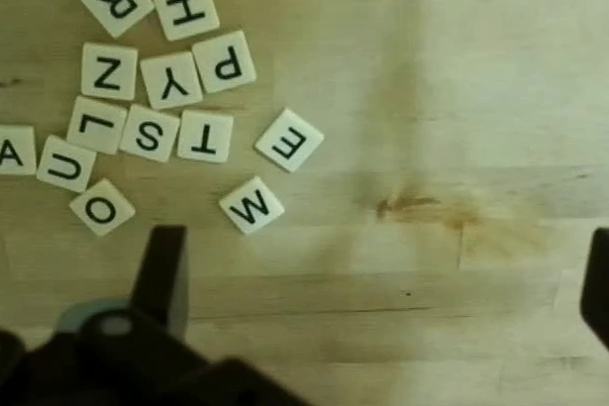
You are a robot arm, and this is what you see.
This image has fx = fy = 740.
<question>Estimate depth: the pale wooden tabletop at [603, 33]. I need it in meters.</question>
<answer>About 0.255 meters.</answer>
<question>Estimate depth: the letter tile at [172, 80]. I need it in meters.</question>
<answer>About 0.258 meters.</answer>
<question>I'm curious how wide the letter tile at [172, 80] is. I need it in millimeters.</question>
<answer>Maybe 18 millimeters.</answer>
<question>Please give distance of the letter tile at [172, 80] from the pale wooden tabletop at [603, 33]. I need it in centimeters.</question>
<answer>Just about 14.9 centimeters.</answer>
